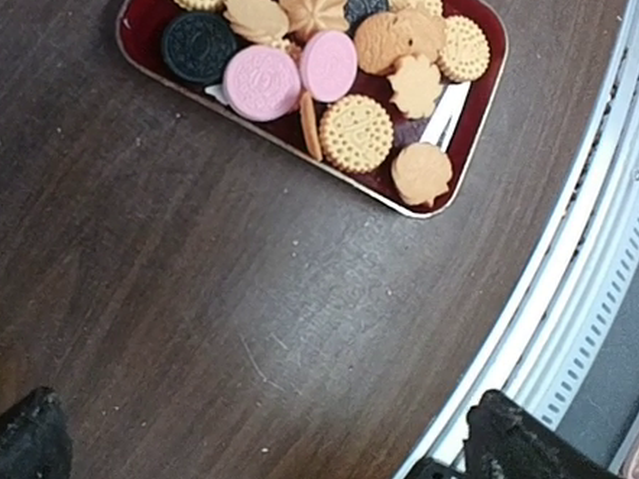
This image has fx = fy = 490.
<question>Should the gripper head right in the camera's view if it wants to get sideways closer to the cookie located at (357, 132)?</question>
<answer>Yes</answer>
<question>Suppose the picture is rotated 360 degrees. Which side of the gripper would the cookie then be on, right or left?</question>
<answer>Right</answer>
